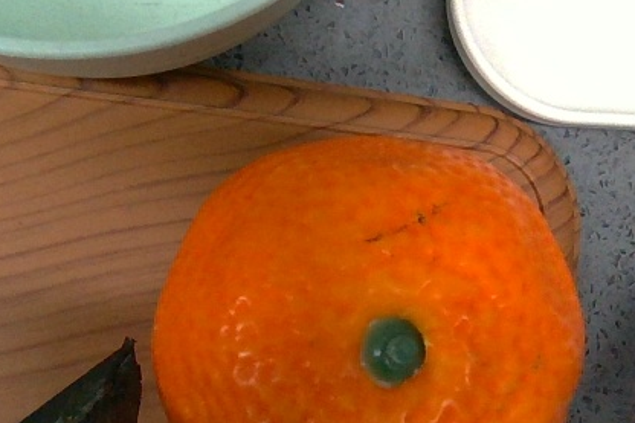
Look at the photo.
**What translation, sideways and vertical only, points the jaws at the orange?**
0.006 metres left and 0.018 metres up to line up with the orange.

